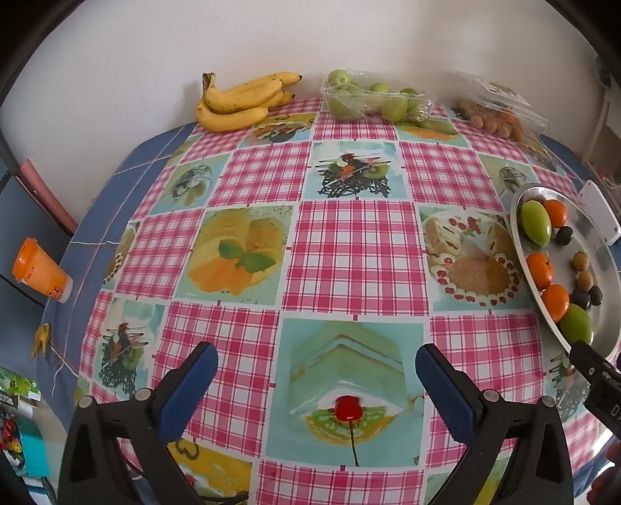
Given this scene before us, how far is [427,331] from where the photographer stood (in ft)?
0.566

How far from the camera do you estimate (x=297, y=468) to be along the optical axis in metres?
0.133

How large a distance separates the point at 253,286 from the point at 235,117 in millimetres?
346

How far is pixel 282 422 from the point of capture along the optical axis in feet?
0.501

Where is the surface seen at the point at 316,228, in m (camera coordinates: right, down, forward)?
(0.001, -0.045, 0.235)

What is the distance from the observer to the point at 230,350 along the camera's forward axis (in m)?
0.187

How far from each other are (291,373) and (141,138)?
770 millimetres

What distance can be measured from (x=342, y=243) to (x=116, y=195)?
0.503m

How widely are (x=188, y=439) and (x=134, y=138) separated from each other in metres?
0.788

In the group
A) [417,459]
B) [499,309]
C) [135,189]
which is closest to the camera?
[417,459]

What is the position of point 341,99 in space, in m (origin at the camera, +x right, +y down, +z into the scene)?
(0.040, -0.261, 0.288)

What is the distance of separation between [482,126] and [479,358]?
0.414 metres

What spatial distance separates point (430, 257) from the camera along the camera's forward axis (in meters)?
0.204

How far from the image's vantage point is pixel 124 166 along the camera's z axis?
17.48 inches

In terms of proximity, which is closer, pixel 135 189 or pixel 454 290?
pixel 454 290

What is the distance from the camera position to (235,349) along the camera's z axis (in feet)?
0.612

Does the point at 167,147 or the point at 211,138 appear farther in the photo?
the point at 167,147

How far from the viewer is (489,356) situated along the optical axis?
0.151 meters

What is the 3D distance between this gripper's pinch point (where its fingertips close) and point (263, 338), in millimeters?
74

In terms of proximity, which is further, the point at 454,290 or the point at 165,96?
the point at 165,96

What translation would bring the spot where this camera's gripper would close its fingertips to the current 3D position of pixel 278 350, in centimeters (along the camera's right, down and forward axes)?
(-2.9, 2.7, 5.2)

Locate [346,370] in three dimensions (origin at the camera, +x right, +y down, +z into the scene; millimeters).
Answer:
(24, 72, 168)

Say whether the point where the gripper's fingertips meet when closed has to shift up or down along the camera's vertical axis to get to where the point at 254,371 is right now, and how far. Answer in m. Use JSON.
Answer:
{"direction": "down", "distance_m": 0.043}

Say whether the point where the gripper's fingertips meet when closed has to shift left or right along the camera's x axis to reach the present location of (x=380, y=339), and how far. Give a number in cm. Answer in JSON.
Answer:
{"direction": "right", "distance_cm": 5.1}

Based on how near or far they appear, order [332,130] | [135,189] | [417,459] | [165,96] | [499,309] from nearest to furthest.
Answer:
1. [417,459]
2. [499,309]
3. [332,130]
4. [135,189]
5. [165,96]

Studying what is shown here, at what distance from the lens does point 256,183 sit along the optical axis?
0.936ft

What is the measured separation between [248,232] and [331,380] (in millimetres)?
169
